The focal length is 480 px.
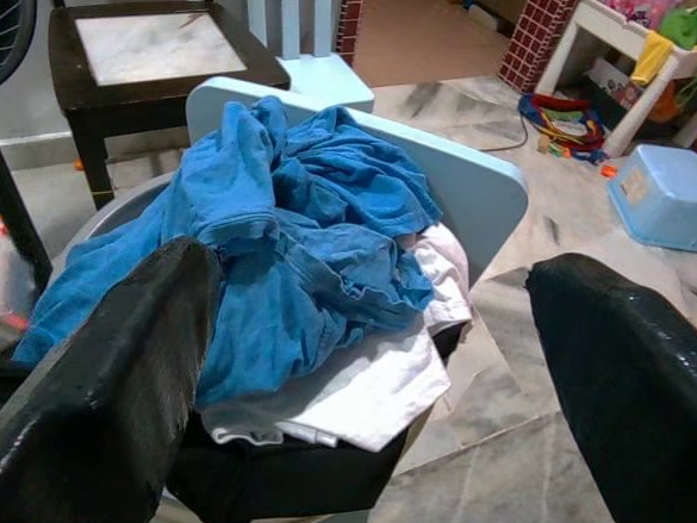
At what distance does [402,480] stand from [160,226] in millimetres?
744

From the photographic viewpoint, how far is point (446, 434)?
3.257 ft

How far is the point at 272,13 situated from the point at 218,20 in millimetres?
222

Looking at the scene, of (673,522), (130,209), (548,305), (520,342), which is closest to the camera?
(673,522)

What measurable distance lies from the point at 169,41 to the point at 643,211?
133.7 cm

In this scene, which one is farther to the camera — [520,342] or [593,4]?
[593,4]

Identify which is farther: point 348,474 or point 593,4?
point 593,4

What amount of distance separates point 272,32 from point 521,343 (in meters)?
1.023

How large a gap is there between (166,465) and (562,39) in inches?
82.57

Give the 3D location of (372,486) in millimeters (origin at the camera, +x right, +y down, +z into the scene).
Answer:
(14, 139, 300)

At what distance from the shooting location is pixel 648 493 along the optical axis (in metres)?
0.070

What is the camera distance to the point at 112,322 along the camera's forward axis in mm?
67

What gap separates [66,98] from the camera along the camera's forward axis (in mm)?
807

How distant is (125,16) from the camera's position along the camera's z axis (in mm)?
1033

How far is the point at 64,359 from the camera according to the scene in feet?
0.203

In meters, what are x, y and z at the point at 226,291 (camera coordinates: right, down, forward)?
(-0.076, 0.019, 0.303)

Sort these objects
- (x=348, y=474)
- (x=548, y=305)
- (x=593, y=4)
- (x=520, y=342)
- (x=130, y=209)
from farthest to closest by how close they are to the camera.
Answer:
1. (x=593, y=4)
2. (x=520, y=342)
3. (x=130, y=209)
4. (x=348, y=474)
5. (x=548, y=305)

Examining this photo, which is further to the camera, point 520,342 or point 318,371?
point 520,342

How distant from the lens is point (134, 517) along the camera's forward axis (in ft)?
0.231

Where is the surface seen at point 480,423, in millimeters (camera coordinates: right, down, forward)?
(276, 340, 1025)

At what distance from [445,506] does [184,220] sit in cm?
79.5

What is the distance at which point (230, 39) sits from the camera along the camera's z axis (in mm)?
1032

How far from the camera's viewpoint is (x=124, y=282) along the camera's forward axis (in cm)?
7.9
